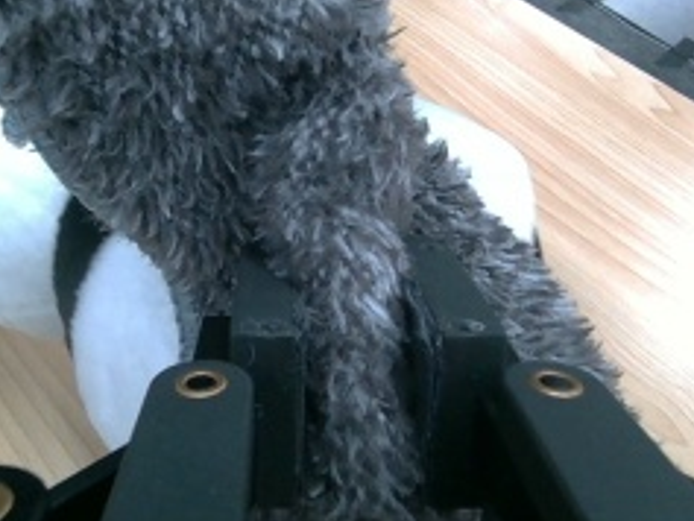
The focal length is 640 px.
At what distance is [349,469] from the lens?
79 mm

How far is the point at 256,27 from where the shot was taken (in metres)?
0.086

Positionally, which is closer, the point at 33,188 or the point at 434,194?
the point at 434,194

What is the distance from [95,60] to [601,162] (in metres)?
0.315

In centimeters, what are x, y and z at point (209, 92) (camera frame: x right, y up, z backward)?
(-1.9, 2.4, -8.7)

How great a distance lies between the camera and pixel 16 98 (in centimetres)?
8.0

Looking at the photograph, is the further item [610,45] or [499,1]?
[610,45]

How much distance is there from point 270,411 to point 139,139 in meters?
0.041

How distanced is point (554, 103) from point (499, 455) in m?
0.330

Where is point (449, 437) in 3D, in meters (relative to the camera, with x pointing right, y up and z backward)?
(0.012, -0.021, -0.079)

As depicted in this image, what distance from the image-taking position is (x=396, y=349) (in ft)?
0.276

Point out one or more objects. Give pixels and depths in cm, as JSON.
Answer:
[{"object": "grey cloth", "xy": [253, 112], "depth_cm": 9.0}]

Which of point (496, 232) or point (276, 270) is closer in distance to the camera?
point (276, 270)

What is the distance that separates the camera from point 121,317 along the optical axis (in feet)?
0.501

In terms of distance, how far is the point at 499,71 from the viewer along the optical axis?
0.381 m

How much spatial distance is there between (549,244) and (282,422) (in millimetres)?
259

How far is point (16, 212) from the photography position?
18.3 cm

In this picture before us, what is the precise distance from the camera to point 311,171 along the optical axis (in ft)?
0.292
